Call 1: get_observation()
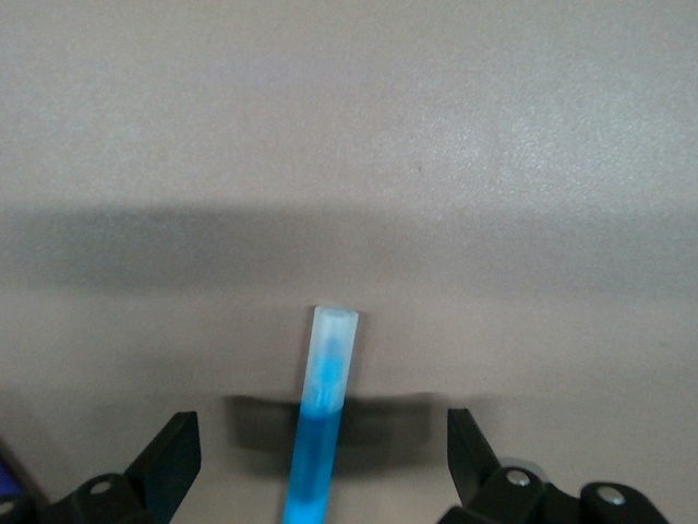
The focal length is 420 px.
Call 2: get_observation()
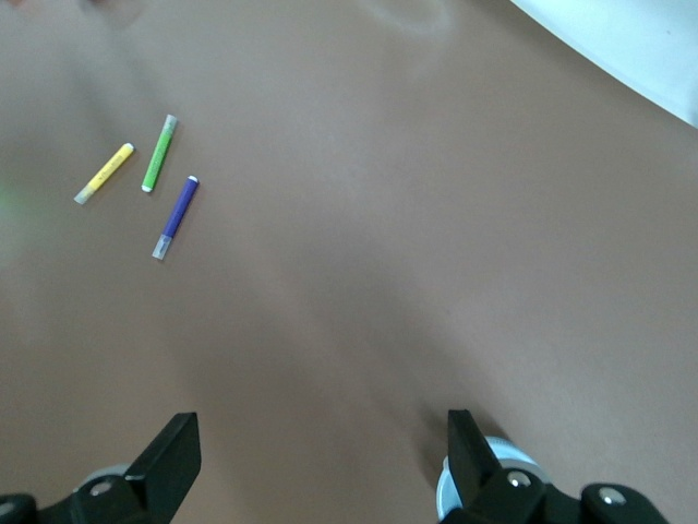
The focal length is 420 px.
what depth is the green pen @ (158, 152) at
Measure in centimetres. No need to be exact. 67
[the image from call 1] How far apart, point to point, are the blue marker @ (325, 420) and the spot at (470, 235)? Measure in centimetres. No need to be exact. 8
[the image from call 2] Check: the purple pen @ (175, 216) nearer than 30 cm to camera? No.
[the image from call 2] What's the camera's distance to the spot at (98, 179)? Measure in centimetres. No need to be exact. 70
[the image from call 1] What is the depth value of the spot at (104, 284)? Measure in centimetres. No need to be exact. 15
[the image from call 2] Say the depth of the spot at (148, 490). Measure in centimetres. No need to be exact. 11
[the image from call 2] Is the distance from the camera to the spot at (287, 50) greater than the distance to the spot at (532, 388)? Yes.
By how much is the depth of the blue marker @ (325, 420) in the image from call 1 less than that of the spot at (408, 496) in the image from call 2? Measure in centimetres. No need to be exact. 28
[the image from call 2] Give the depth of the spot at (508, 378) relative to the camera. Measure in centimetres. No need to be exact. 43
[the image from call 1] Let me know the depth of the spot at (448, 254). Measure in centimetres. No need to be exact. 15
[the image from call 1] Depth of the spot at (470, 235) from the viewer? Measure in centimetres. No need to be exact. 15
